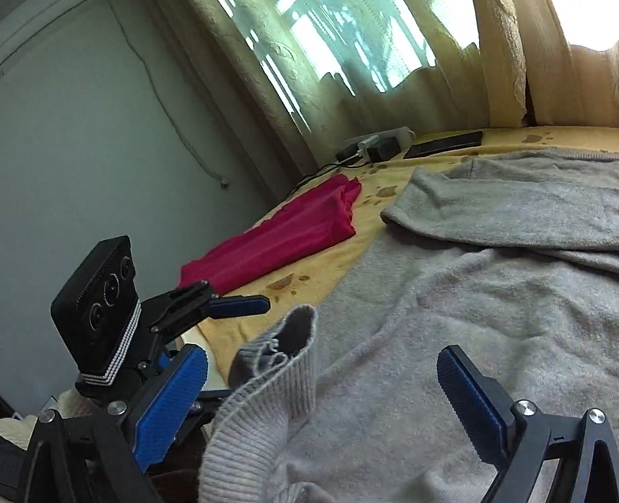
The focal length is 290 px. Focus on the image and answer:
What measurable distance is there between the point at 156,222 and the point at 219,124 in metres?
0.483

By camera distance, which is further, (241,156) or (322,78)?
(241,156)

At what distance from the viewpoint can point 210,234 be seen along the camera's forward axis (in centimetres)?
117.3

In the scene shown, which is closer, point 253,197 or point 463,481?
point 463,481

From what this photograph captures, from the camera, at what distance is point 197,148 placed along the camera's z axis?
1.072 m

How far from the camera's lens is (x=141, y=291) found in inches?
41.60

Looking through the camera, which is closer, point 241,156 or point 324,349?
point 324,349

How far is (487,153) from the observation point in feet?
1.257

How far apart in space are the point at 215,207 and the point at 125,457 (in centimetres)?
119.6

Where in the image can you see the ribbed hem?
(266, 406)

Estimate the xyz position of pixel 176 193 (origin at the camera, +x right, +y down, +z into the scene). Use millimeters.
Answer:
(-548, -239, 1068)

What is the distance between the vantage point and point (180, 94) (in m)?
0.985

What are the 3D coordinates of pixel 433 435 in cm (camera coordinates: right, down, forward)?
(6.8, 10.3, 12.5)

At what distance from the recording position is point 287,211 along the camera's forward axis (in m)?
0.561

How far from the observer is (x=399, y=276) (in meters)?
0.263

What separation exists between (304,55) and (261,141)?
0.419 m

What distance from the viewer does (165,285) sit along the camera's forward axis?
43.61 inches

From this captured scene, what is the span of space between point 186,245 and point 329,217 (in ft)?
2.943
